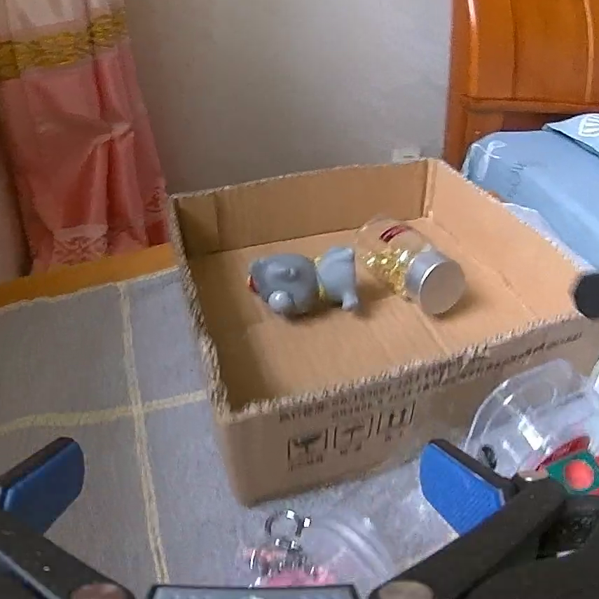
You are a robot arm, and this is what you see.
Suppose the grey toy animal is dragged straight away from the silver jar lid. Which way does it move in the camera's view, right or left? Left.
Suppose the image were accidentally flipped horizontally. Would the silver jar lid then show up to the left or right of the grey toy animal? Left.
